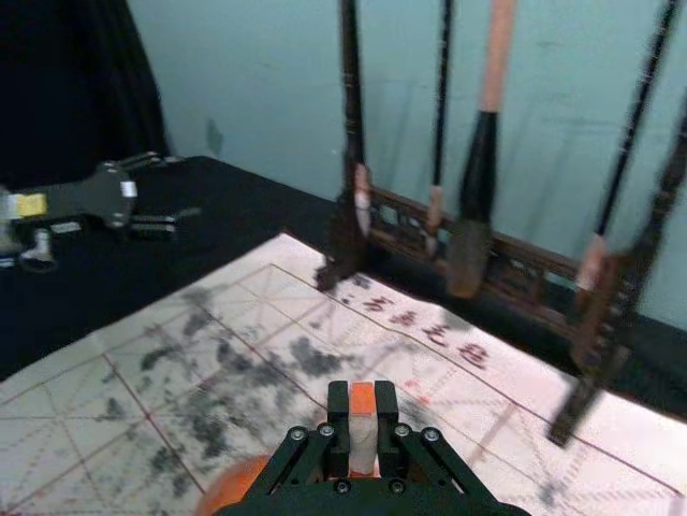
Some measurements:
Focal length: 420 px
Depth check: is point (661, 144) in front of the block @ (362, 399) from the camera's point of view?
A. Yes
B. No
B
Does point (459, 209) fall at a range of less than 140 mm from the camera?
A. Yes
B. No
B
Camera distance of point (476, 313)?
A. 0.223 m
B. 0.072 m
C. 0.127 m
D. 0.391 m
D
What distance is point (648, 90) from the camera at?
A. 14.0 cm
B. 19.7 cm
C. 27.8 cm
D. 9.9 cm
B
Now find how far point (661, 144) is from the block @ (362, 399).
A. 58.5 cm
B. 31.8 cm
B
